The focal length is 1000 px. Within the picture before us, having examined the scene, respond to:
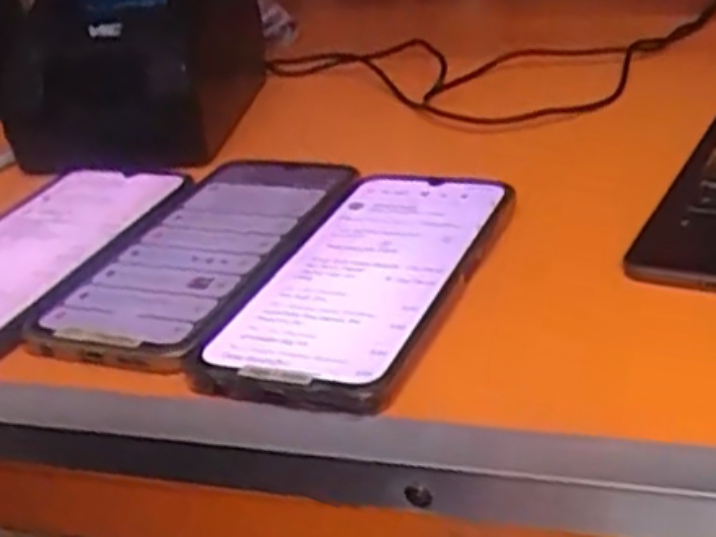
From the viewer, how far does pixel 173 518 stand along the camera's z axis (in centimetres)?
35.6

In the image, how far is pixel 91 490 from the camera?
36.2 cm

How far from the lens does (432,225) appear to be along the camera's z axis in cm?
44.0

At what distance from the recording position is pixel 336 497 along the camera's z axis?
12.81 inches

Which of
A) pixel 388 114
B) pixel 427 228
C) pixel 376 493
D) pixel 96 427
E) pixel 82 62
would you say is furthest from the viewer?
pixel 388 114

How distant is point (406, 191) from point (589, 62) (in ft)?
0.729

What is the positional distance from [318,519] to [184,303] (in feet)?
0.381

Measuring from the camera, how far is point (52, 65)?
577mm

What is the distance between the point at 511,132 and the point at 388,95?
109 mm

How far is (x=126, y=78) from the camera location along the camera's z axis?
571mm

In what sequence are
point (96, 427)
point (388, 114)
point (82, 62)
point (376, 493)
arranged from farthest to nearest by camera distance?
point (388, 114)
point (82, 62)
point (96, 427)
point (376, 493)

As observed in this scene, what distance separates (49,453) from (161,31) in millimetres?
294

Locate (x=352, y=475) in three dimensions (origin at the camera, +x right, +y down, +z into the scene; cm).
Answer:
(-0.2, 6.6, 31.8)

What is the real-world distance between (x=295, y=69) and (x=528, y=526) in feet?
1.505

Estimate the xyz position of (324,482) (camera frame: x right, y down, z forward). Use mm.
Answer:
(-11, 69, 323)

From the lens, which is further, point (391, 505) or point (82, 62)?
point (82, 62)

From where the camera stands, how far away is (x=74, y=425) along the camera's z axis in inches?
14.06

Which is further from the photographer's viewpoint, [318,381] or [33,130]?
[33,130]

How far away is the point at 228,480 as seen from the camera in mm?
337

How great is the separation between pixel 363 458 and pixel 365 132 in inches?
14.67

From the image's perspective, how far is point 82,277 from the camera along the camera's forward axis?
0.439 meters

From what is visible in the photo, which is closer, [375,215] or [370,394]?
[370,394]

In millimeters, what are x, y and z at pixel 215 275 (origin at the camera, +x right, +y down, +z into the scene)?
(-60, 3, 425)
